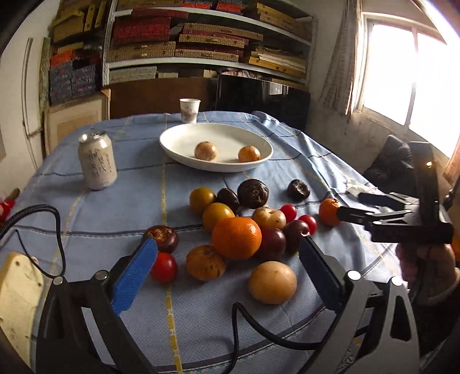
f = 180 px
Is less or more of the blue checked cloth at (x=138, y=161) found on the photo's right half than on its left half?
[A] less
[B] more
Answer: A
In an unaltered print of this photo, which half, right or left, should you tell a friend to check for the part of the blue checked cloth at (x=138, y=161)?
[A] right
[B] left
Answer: B
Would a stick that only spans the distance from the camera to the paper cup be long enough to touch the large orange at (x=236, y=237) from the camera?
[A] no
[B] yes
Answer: B
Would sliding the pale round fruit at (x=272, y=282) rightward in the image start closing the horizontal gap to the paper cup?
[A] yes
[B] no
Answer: B
